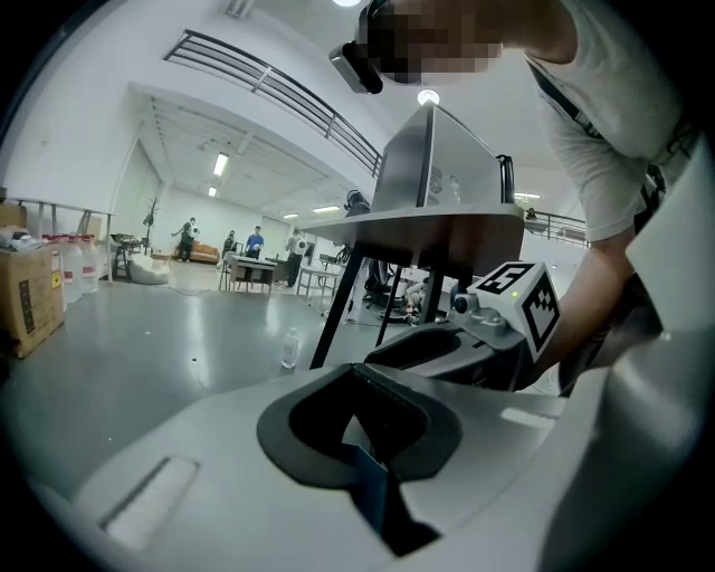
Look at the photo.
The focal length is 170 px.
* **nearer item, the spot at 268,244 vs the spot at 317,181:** spot at 317,181
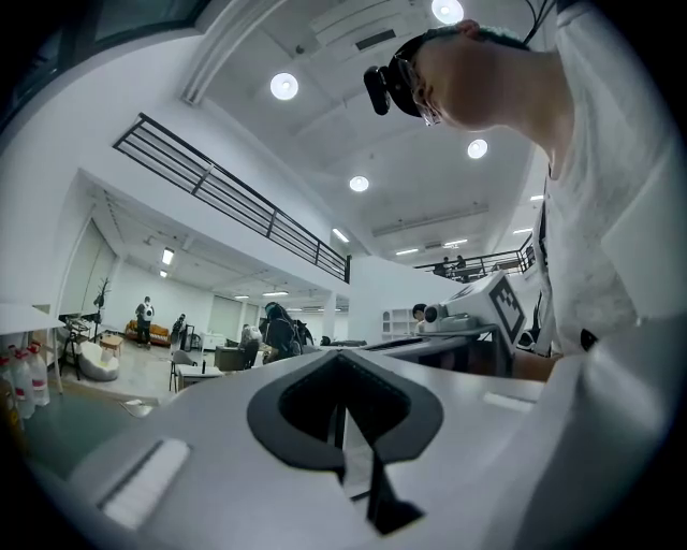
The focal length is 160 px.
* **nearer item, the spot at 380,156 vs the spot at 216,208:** spot at 216,208
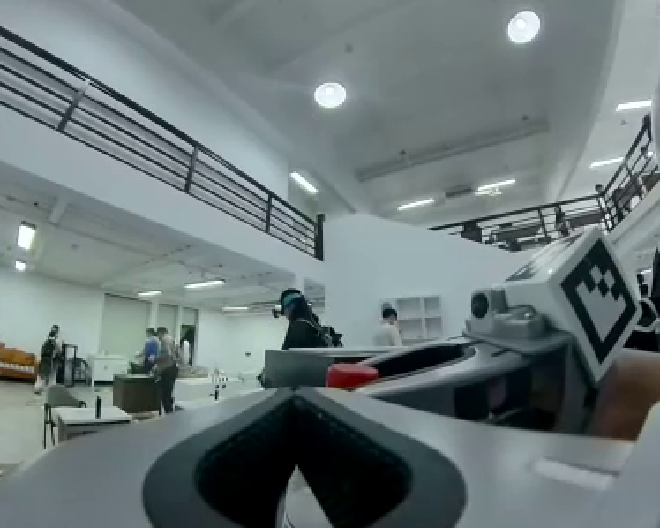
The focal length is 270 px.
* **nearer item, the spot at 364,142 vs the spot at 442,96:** spot at 442,96
